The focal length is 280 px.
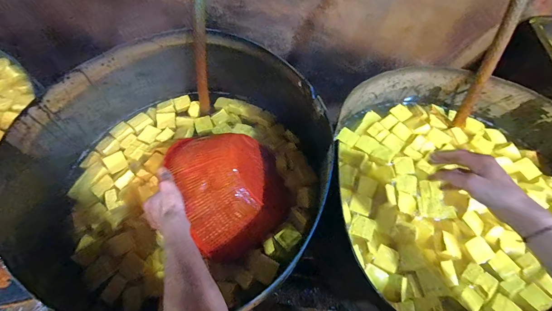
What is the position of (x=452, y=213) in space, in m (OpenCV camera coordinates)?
(0.379, 0.125, 0.599)

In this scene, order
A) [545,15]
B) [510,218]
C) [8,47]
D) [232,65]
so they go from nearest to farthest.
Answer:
[510,218] → [232,65] → [545,15] → [8,47]

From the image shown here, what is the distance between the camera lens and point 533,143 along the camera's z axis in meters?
0.667

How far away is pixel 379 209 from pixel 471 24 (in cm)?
88.7

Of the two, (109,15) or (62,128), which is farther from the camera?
(109,15)

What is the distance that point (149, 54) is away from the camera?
64.7cm

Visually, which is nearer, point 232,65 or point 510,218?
point 510,218

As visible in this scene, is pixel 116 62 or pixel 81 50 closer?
pixel 116 62

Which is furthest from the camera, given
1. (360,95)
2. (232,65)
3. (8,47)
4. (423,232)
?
(8,47)

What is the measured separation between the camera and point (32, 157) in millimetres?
548

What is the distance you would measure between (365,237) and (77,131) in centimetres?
67.9

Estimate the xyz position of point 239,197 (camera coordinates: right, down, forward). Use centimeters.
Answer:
(-7.1, 8.1, 53.7)

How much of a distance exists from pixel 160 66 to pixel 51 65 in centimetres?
86.3

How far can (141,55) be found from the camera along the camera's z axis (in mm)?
641

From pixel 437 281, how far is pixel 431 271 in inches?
0.73

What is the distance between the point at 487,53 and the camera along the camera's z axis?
582 mm

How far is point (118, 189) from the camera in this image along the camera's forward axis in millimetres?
633

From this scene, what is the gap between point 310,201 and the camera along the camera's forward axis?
606 mm

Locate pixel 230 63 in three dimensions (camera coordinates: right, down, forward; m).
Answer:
(-0.118, -0.241, 0.730)

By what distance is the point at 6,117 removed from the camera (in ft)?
1.882

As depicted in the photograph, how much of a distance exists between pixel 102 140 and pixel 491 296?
0.907 m

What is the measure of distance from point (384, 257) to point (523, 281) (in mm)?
259

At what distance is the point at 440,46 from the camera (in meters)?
1.119
